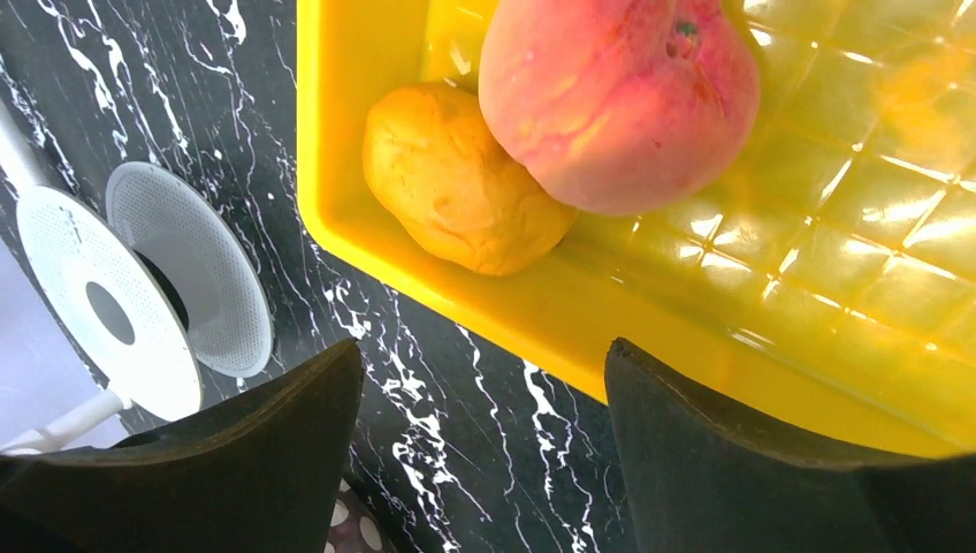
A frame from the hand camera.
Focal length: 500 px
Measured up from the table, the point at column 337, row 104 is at 53 mm.
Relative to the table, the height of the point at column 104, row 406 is 65 mm.
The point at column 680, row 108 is 66 mm above the table.
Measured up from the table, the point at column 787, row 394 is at 20 mm.
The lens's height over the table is 203 mm.
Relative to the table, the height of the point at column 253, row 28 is 0 mm.
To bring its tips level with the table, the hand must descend 98 mm.
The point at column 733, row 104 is 50 mm above the table.
